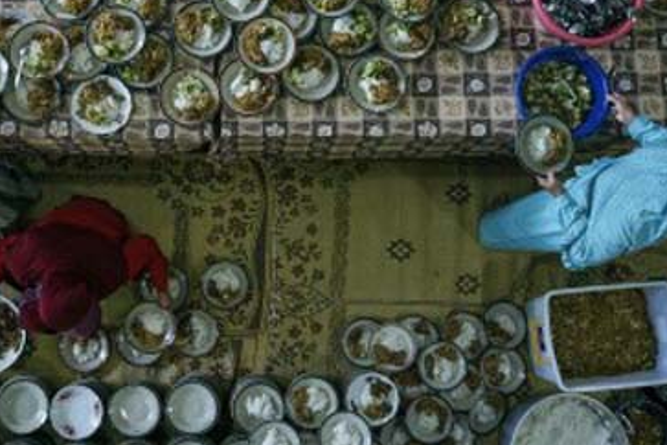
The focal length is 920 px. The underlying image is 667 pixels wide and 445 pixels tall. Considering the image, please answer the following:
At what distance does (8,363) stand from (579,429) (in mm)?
2377

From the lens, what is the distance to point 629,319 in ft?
13.3

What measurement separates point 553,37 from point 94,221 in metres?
1.96

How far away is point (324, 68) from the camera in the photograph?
11.7 ft

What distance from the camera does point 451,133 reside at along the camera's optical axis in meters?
3.59

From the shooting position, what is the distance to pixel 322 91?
357 cm

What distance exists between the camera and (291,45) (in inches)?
140

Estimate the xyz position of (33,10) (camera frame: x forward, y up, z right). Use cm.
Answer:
(353, 84, -118)

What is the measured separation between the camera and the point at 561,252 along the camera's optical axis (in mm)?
4031

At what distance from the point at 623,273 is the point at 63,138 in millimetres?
2663

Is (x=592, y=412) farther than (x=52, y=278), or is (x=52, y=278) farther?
(x=592, y=412)

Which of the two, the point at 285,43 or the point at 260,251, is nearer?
the point at 285,43

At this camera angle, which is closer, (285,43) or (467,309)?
(285,43)

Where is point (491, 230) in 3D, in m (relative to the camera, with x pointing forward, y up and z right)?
(4.19, -0.03, 0.70)

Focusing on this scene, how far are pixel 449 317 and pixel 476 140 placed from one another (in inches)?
38.3

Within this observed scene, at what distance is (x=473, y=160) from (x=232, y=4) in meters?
1.51

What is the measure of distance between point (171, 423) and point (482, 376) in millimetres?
1368

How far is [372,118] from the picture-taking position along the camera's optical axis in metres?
3.57

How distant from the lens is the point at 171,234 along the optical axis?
429cm

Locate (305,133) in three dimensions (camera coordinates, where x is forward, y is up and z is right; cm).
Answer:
(355, 34, -11)

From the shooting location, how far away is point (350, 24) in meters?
3.61
